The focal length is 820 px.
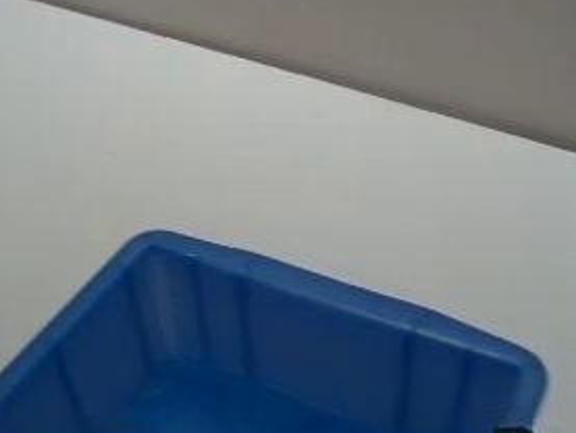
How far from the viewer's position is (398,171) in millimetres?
491

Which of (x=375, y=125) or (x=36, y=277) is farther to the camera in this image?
(x=375, y=125)

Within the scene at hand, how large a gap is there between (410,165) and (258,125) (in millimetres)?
105

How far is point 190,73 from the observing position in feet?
1.94

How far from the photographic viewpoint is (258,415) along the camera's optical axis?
357mm

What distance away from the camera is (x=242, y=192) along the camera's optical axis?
0.48 m

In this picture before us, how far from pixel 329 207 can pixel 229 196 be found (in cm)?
6.0

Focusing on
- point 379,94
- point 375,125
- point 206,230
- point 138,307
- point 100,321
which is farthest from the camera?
point 379,94

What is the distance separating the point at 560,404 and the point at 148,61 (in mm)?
387

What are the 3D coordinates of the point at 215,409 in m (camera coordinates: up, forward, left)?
(-0.086, 0.361, 0.032)

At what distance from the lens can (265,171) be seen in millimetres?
499

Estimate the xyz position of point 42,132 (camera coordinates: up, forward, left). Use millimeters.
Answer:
(55, 544, 162)

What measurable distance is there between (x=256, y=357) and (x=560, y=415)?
13.6 centimetres

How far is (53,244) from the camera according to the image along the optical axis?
1.511 ft

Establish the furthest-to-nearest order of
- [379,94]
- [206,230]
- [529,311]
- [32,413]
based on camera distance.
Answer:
[379,94]
[206,230]
[529,311]
[32,413]

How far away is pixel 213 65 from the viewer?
597mm

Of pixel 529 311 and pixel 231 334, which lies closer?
pixel 231 334

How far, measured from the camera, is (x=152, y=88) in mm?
578

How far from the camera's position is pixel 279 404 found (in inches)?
14.20

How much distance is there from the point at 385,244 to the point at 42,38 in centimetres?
34.8

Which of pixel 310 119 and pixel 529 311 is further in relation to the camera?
pixel 310 119

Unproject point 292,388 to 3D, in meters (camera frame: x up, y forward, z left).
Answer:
(-0.076, 0.358, -0.002)

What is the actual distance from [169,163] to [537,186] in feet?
0.73
